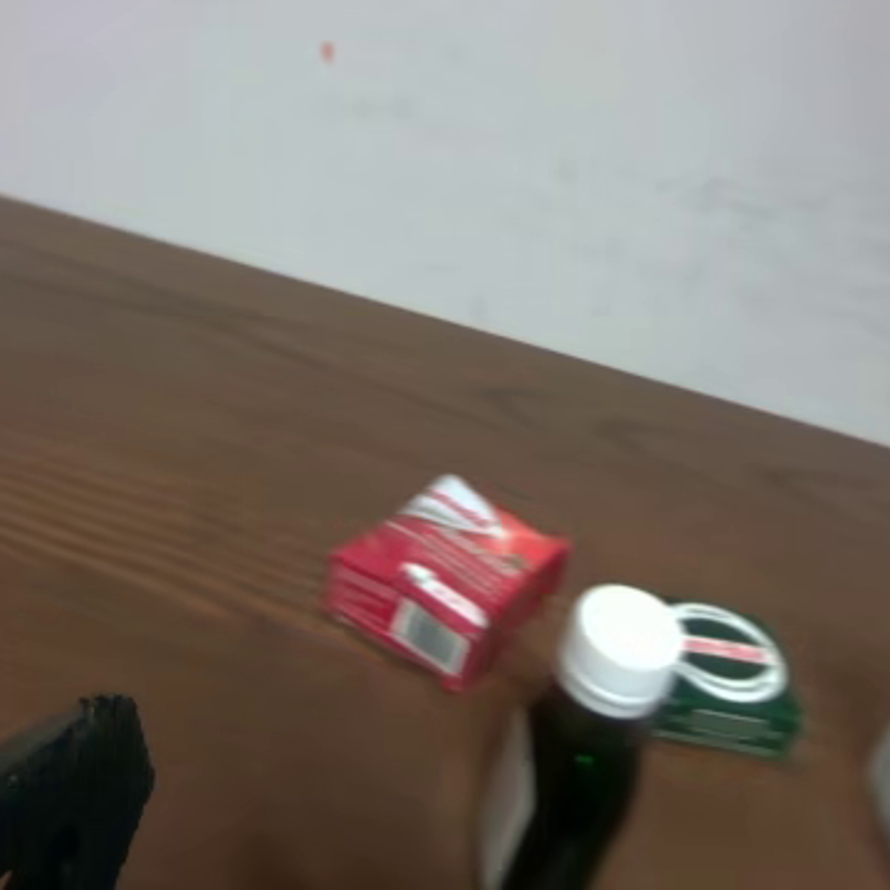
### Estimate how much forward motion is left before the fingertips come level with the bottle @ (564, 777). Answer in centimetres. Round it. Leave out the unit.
8

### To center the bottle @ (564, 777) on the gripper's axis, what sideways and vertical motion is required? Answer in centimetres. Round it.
2 to the right; 10 down

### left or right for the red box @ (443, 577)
left

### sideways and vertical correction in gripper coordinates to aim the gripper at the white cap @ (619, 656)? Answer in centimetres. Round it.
3 to the right; 6 down

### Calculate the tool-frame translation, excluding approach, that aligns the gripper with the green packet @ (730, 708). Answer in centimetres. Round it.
9 to the right; 16 down

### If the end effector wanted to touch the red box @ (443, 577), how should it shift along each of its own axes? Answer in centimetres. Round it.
3 to the left; 11 down; 19 forward

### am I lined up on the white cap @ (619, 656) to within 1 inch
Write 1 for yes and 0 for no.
0

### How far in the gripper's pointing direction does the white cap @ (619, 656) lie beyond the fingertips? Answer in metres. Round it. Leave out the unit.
0.08

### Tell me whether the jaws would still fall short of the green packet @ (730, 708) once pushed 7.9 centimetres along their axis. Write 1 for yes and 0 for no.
1

